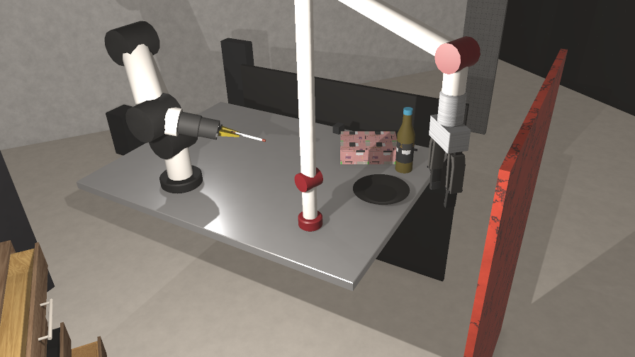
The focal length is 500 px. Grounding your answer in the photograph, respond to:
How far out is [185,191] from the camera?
1682 mm

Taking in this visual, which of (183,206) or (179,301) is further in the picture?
(179,301)

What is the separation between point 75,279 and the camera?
251.2cm

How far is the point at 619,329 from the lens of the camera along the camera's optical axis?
2162mm

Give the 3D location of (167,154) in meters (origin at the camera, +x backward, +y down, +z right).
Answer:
(-1.611, -0.078, -0.479)

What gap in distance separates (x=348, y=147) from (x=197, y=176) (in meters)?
0.54

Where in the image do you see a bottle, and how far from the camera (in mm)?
(405, 143), 1699 mm

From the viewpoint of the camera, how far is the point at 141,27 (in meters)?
1.52

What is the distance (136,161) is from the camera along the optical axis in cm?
188.3

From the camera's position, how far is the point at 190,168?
5.598 ft

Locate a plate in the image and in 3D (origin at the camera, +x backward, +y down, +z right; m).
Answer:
[380, 189], at (-1.668, 0.036, 0.210)

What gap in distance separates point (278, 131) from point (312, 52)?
0.86m

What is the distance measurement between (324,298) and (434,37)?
5.461ft

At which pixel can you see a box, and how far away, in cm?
[368,147], 180.4 cm

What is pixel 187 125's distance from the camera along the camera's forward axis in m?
1.44

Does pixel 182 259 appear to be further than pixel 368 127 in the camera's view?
Yes

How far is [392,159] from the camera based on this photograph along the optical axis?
180.4 centimetres

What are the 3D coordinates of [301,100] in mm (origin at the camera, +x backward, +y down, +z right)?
(-1286, -200, -41)

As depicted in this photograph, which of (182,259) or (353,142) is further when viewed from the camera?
(182,259)

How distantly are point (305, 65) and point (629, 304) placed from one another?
1.97 m
